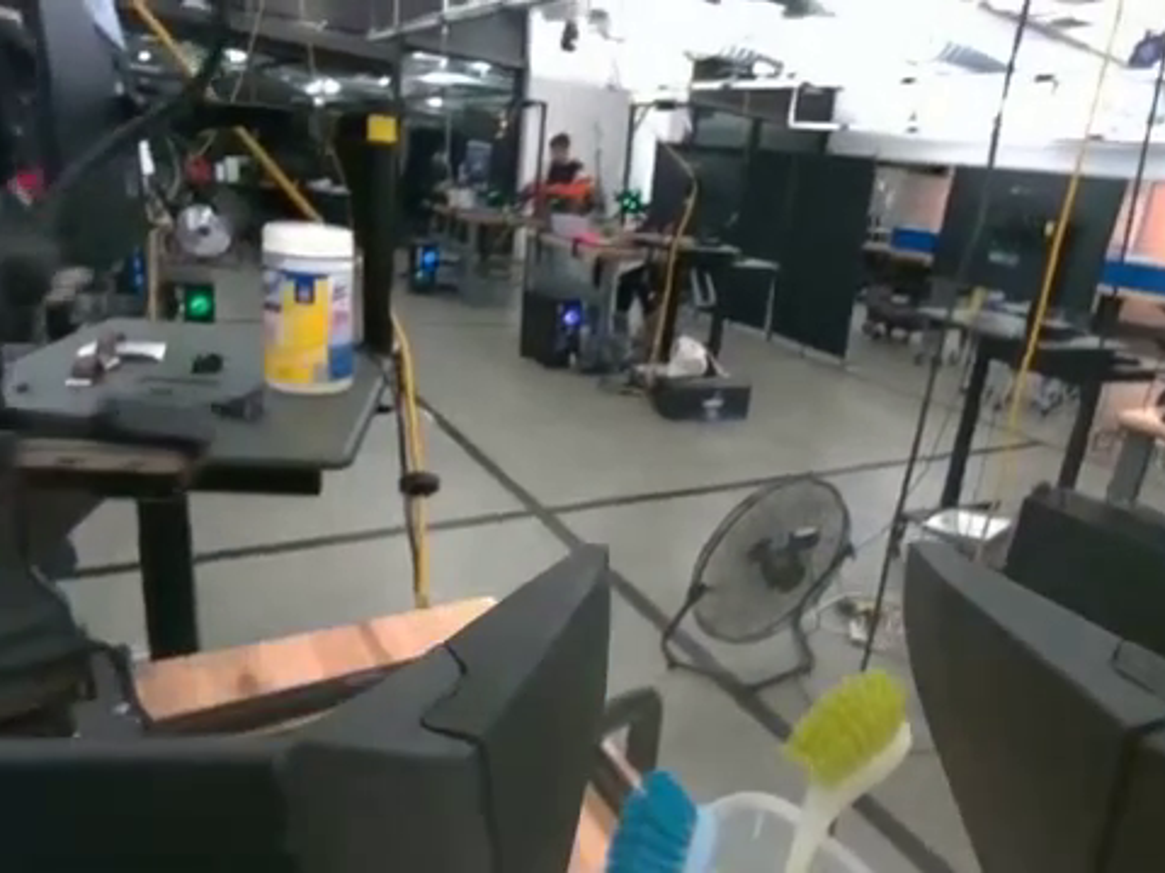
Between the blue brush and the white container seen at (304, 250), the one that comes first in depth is the blue brush.
